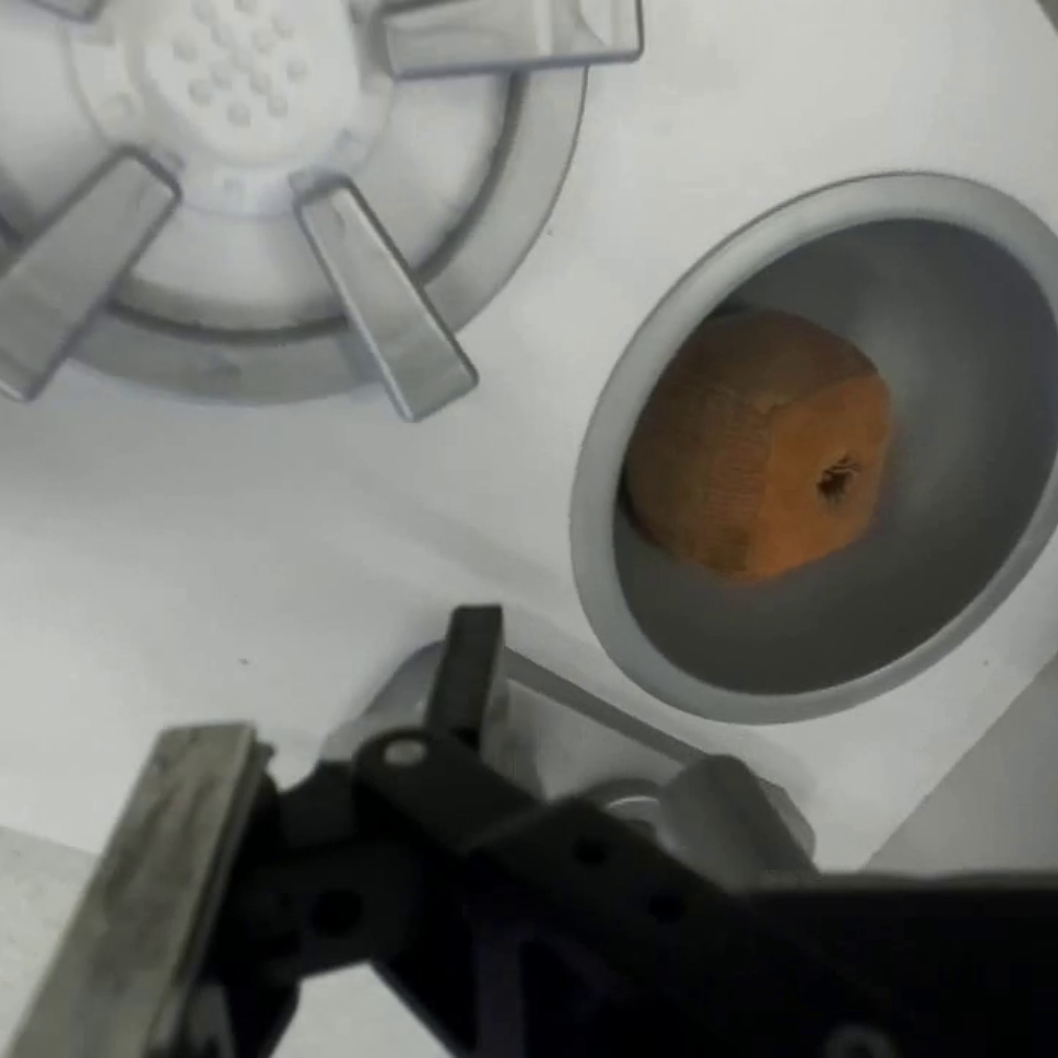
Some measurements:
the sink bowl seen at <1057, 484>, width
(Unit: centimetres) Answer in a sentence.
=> The sink bowl seen at <1057, 484> is approximately 17.5 cm in width.
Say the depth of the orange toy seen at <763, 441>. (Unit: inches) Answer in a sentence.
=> Along the camera's viewing axis, the orange toy seen at <763, 441> is 11.8 in out.
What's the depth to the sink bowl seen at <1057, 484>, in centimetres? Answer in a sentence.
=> The sink bowl seen at <1057, 484> is at a depth of 34.4 cm.
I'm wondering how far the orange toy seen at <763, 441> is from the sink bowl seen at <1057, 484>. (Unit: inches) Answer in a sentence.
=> A string stretched from the sink bowl seen at <1057, 484> to the orange toy seen at <763, 441> would measure 4.3 in.
